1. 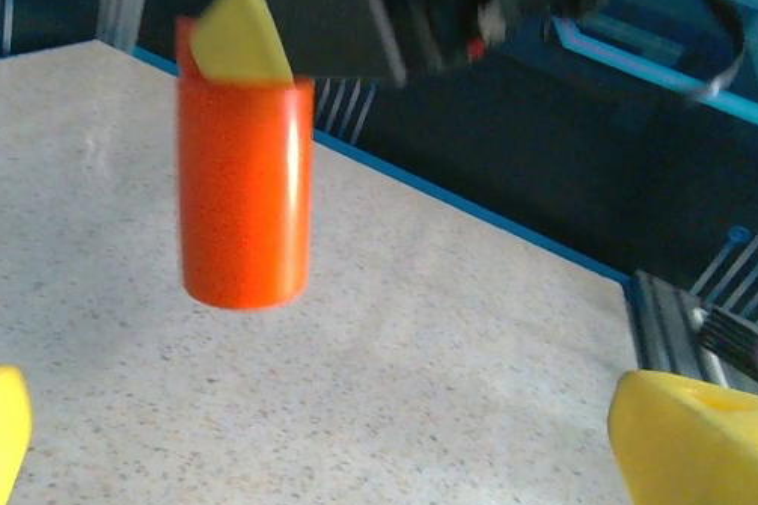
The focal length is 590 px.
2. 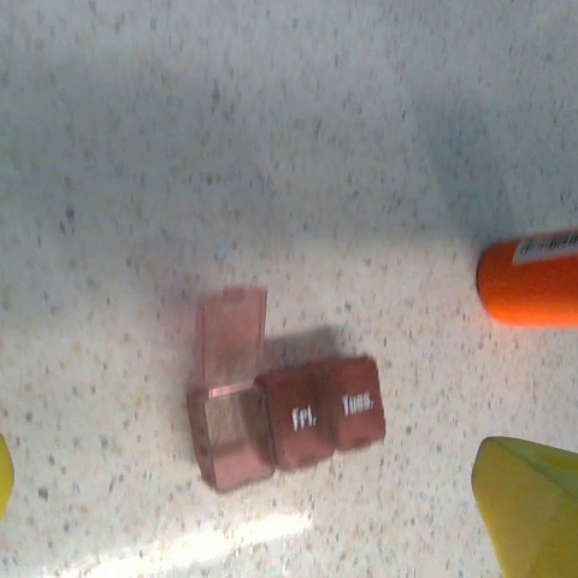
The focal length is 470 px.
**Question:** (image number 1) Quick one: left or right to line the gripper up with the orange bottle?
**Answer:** Left.

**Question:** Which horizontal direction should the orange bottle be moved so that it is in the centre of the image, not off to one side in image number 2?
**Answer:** Left.

